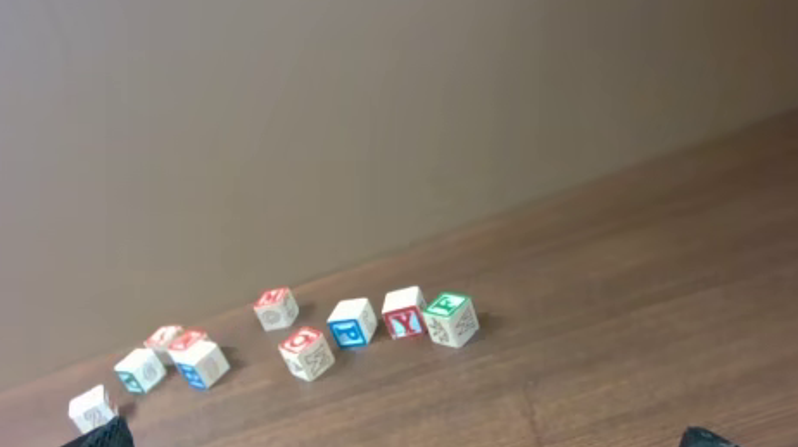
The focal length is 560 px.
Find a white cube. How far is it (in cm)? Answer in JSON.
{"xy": [308, 352], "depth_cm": 45.8}
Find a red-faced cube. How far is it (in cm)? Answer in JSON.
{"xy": [403, 304], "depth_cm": 46.5}
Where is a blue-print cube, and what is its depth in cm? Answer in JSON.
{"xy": [353, 321], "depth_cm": 47.4}
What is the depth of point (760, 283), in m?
0.385
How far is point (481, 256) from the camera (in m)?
0.556
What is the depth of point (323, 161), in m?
0.589
